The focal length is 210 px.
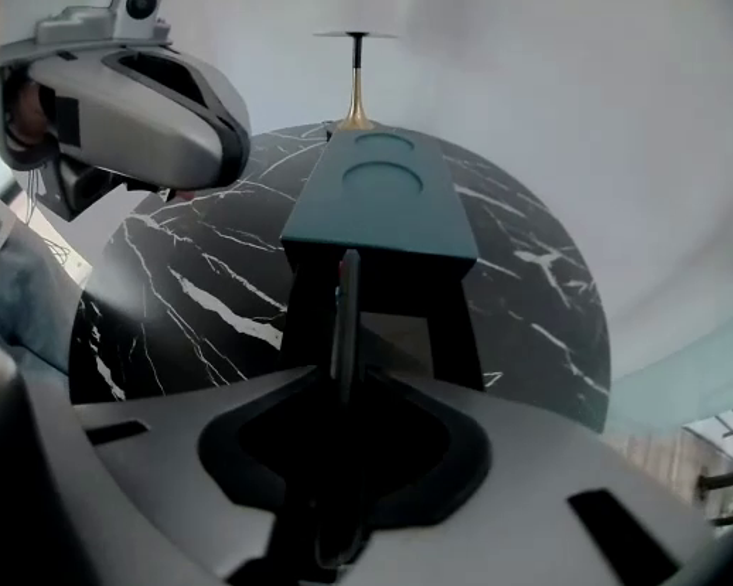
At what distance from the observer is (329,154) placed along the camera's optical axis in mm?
213

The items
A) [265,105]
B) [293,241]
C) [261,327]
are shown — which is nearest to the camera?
[293,241]

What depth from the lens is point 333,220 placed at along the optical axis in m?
0.156

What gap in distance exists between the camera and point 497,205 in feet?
0.958

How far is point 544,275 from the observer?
0.756ft

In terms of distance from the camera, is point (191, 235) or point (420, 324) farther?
point (191, 235)

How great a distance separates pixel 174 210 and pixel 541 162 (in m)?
0.724

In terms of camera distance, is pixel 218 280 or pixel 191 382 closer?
pixel 191 382

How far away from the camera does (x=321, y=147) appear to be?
36.3 cm

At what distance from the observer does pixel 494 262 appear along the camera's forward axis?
0.771 feet

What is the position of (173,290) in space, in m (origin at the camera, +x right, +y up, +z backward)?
(-0.219, -0.004, -0.192)

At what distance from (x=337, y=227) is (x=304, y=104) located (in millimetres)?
591

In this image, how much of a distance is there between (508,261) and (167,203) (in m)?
0.546

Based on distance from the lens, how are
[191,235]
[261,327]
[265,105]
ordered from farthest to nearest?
[265,105] > [191,235] > [261,327]

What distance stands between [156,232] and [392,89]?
570 mm

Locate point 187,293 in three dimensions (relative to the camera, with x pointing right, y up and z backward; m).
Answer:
(-0.195, -0.006, -0.192)

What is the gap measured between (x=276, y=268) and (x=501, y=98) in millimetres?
522

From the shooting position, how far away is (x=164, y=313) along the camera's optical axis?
178 mm

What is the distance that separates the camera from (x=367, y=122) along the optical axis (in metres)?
0.361

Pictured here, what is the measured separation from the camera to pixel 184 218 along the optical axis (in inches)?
9.85

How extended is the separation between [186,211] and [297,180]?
19.1cm

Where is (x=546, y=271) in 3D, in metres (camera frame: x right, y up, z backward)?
(0.236, 0.021, -0.234)

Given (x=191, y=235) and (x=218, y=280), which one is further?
(x=191, y=235)
